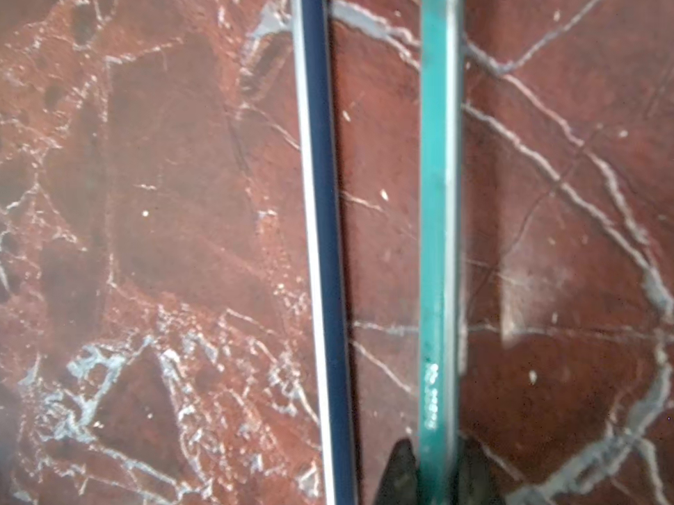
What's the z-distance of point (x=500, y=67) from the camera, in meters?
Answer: The depth is 0.08 m.
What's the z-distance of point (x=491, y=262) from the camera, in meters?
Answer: The depth is 0.09 m.
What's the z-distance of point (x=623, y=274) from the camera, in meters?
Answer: The depth is 0.07 m.
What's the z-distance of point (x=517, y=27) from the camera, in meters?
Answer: The depth is 0.08 m.
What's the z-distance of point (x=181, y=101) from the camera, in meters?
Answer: The depth is 0.13 m.
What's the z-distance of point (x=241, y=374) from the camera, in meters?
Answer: The depth is 0.14 m.
